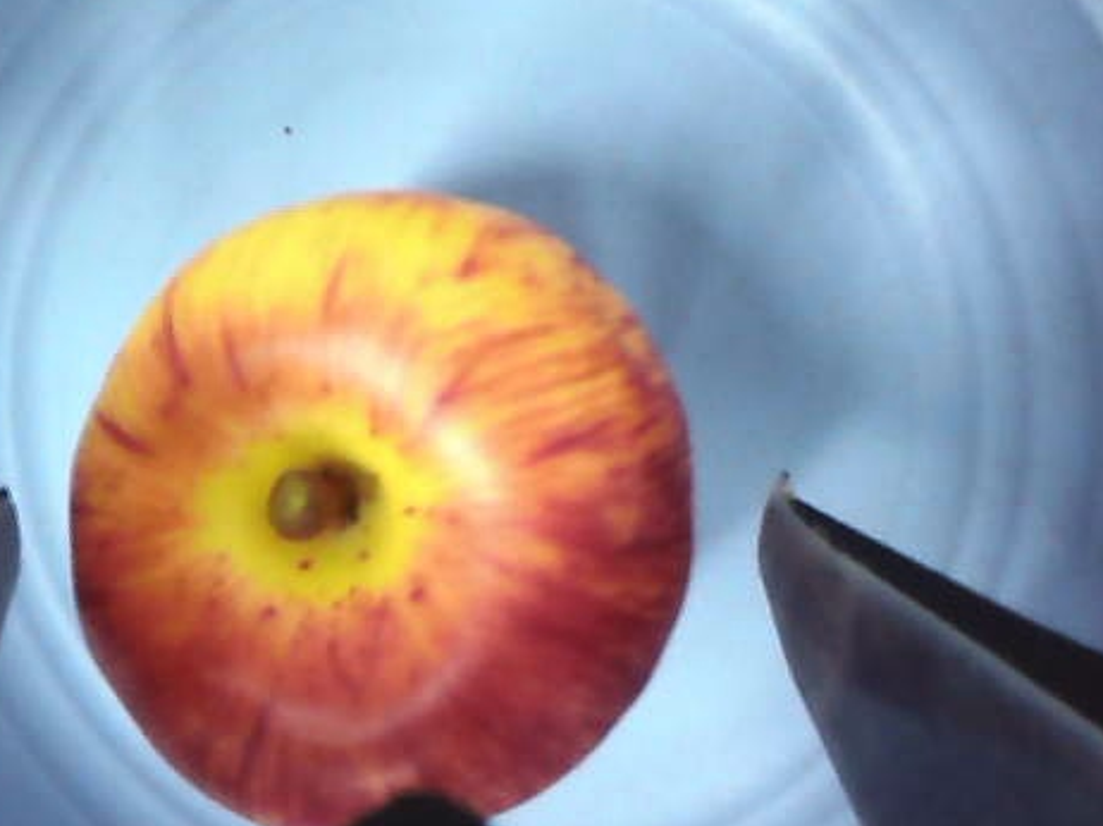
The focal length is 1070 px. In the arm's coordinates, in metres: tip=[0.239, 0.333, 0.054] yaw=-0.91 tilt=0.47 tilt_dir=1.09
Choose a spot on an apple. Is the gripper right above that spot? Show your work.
Apple: at (380, 476)
Spot straight below the gripper: (402, 519)
Gap right in the picture ≈ 0.003 m
Gap up in the picture ≈ 0.008 m
Picture right, in the arm's axes = (cos(yaw), sin(yaw)) = (cos(-0.91), sin(-0.91)) = (0.614, -0.790)
Picture up, in the arm's axes = (-sin(yaw), cos(yaw)) = (0.790, 0.614)
Move = gap right × picture right + gap up × picture up = 0.003 × (0.614, -0.790) + 0.008 × (0.790, 0.614) = (0.008, 0.003) m
Target = tip + move = (0.239, 0.333) + (0.008, 0.003) = (0.247, 0.336) m
Distance to move = √(0.008² + 0.003²) = 0.009 m
Lined up (within 0.02 m)? 0.009 < 0.02, so yes
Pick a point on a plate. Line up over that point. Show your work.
Plate: at (684, 3)
Spot straight below the gripper: (402, 519)
Gap right in the picture ≈ 0.036 m
Gap up in the picture ≈ 0.072 m
Picture right, in the arm's axes = (cos(yaw), sin(yaw)) = (cos(-0.91), sin(-0.91)) = (0.614, -0.790)
Picture up, in the arm's axes = (-sin(yaw), cos(yaw)) = (0.790, 0.614)
Move = gap right × picture right + gap up × picture up = 0.036 × (0.614, -0.790) + 0.072 × (0.790, 0.614) = (0.079, 0.016) m
Target = tip + move = (0.239, 0.333) + (0.079, 0.016) = (0.318, 0.349) m
Distance to move = √(0.079² + 0.016²) = 0.081 m
Lined up already (within 0.02 m)? 0.081 ≥ 0.02, so no
